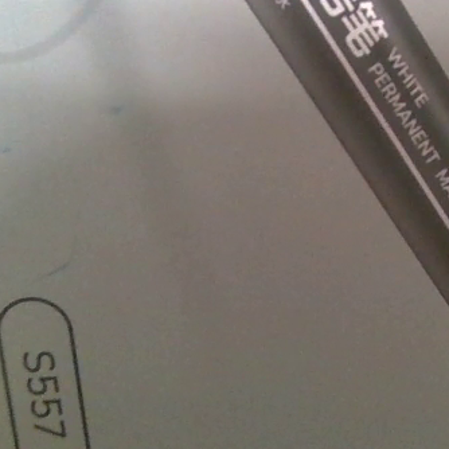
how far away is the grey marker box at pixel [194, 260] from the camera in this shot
6.1 centimeters or so.
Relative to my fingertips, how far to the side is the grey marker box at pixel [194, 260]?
That's 1.3 centimeters left.
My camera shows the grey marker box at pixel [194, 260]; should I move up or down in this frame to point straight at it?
The gripper should go up.
